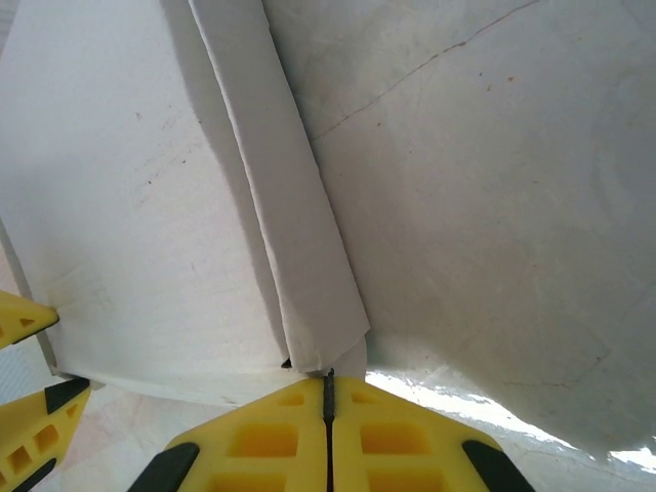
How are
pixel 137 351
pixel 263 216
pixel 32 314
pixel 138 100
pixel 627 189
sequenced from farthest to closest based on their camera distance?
pixel 32 314 > pixel 137 351 > pixel 138 100 > pixel 263 216 > pixel 627 189

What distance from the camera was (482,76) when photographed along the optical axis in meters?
0.08

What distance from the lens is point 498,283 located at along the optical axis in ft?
0.28

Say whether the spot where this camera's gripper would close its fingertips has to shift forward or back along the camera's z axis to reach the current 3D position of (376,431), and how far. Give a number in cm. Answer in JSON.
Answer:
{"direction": "back", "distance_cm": 2.3}

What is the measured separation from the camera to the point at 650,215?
6.7 centimetres

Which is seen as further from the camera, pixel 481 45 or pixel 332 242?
pixel 332 242

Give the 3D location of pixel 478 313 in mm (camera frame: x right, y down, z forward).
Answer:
(35, 15, 89)

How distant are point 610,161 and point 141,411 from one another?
24.6 cm

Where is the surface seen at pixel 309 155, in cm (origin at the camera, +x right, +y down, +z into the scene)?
(-0.4, -2.4, 10.4)

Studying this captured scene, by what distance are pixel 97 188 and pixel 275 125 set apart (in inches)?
3.57

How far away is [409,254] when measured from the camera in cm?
9.7

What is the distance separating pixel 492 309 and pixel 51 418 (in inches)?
8.25

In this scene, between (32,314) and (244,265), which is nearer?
(244,265)

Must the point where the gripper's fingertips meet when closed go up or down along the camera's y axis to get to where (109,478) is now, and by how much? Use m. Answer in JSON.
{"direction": "down", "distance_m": 0.137}

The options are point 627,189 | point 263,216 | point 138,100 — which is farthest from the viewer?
point 138,100

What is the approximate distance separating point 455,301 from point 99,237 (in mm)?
137

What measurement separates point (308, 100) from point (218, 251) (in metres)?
0.05

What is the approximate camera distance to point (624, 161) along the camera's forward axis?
0.07 m

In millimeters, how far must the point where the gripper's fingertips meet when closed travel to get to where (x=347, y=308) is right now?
22

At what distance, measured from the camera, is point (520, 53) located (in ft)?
0.24

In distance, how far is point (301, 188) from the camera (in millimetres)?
100

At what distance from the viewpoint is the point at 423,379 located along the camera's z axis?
0.10 meters

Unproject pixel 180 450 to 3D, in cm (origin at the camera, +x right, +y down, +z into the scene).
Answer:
(-2.1, 3.1, 6.0)

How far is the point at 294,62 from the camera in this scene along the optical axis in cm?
10.5

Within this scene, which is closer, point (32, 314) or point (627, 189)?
point (627, 189)

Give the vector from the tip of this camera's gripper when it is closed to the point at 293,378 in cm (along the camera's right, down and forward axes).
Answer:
(-0.8, -0.4, 0.2)

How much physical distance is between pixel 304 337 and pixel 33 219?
19.6 centimetres
